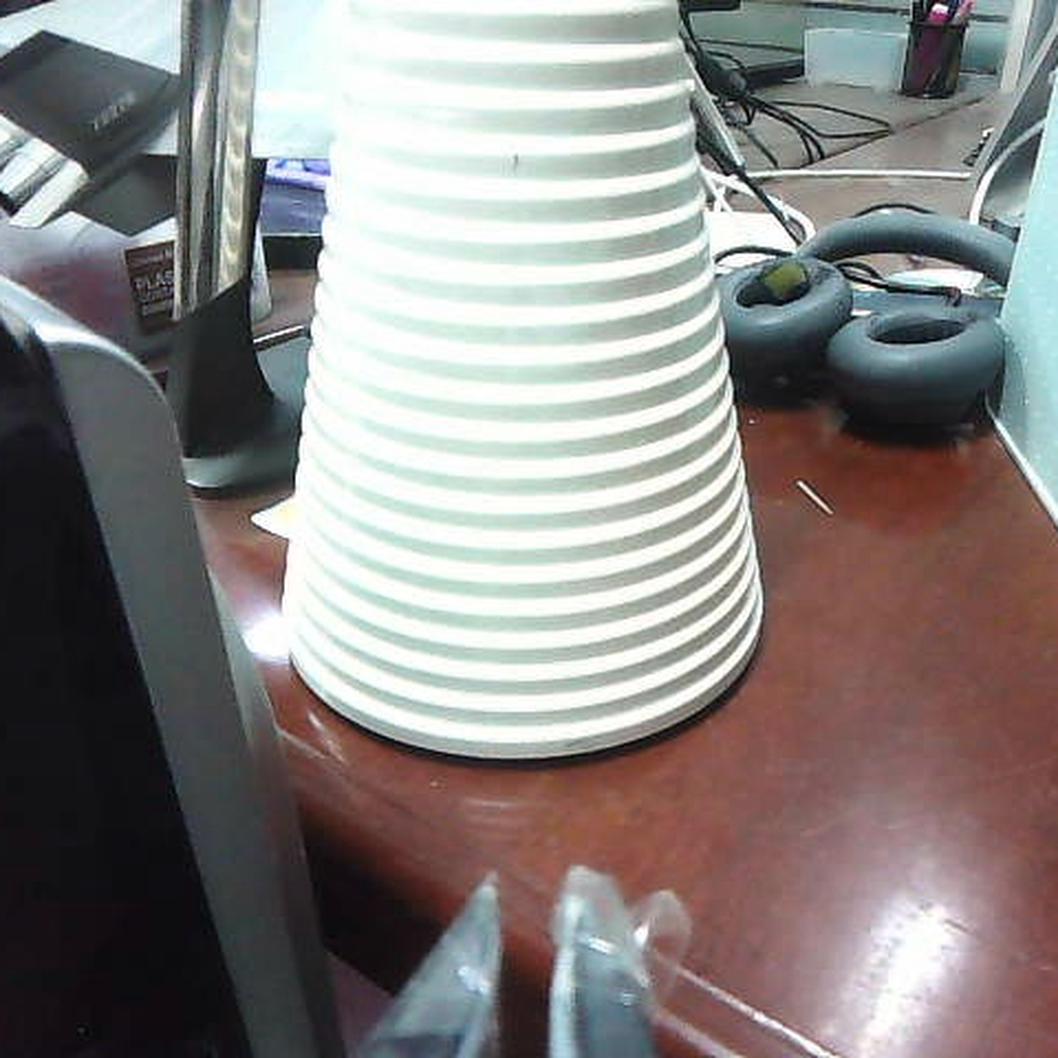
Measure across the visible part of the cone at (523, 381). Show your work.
Actual size ≈ 12.6 cm
Opposite edges: (307, 381), (730, 381)
Size in pixels = 730 − 307 = 423 px
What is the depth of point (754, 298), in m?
0.538
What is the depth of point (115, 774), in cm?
18.1
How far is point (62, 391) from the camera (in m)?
0.149
